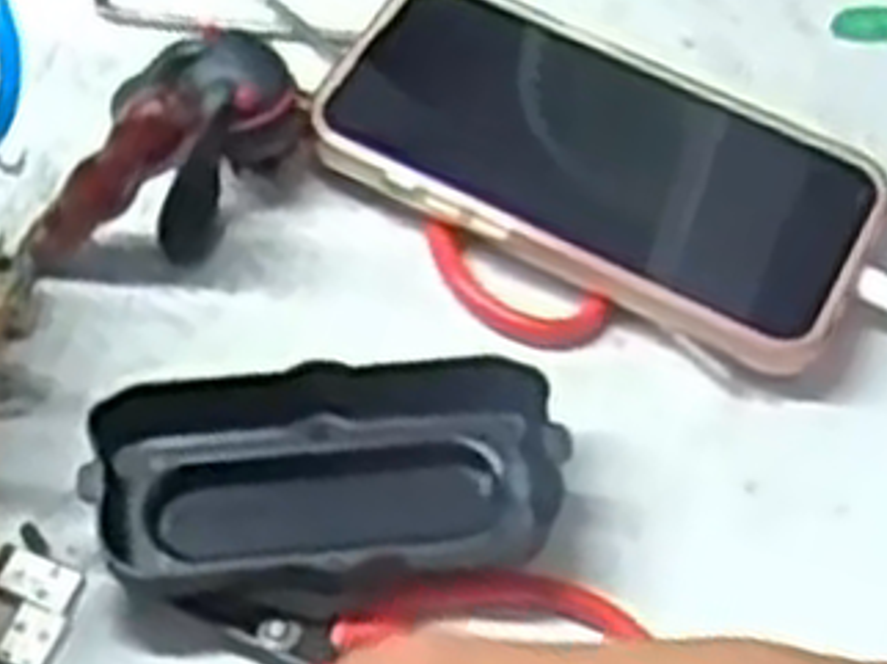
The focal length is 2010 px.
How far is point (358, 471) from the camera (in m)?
0.467
